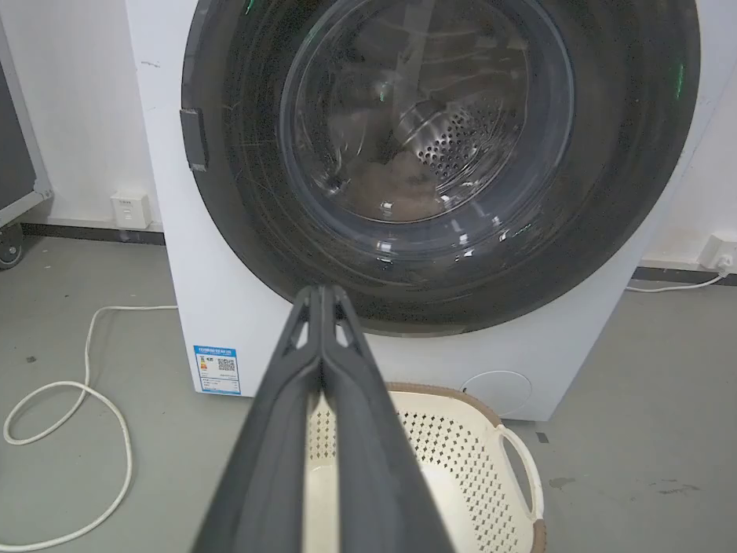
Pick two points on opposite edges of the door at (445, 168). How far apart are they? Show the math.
Physical size ≈ 49.1 cm
Edge pixels: (191, 168), (673, 168)
Apparent size = 673 − 191 = 482 px
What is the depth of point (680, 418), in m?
0.700
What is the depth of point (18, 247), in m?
1.062
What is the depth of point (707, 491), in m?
0.580
